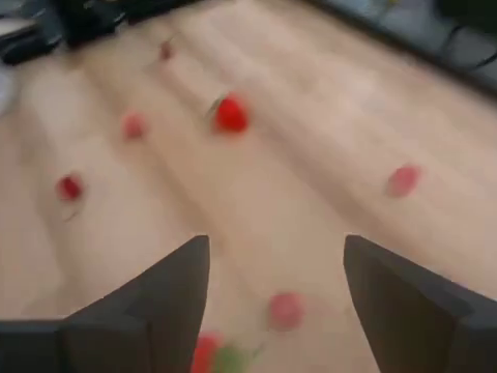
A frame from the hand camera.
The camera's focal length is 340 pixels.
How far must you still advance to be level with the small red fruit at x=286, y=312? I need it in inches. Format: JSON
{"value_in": 5.1}

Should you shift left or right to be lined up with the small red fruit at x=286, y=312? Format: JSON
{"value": "right"}

